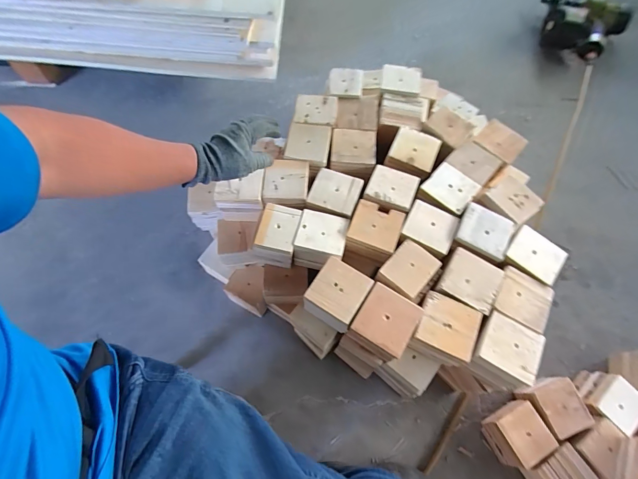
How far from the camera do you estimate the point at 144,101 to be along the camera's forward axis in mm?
1167

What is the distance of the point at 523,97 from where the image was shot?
52.65 inches

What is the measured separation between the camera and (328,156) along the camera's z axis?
733 mm

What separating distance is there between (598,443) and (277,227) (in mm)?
766

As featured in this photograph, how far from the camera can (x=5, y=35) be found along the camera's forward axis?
38.58 inches

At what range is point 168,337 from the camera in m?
0.811

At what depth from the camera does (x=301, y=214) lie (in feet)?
2.190

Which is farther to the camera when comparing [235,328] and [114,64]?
[114,64]

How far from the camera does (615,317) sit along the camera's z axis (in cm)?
90.7

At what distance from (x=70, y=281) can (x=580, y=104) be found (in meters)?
1.625

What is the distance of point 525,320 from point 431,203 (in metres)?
0.265

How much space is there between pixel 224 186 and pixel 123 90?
0.738 meters

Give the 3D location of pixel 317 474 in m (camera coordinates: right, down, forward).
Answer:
(-0.002, 0.225, 0.331)

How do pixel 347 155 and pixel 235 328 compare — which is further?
pixel 235 328

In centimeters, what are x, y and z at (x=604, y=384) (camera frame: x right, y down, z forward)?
(62.1, 31.6, 75.3)

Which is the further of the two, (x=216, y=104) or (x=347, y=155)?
(x=216, y=104)

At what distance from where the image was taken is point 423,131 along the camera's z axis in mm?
777

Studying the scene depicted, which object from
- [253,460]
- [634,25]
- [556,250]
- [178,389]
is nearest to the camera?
[253,460]

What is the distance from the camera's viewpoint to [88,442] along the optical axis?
0.302 metres

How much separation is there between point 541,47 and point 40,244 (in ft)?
6.130

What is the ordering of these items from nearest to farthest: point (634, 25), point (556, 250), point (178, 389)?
point (178, 389) < point (556, 250) < point (634, 25)

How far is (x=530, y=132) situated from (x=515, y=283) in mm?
832

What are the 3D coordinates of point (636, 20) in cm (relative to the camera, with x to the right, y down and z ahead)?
(165.1, -113.8, 179.5)
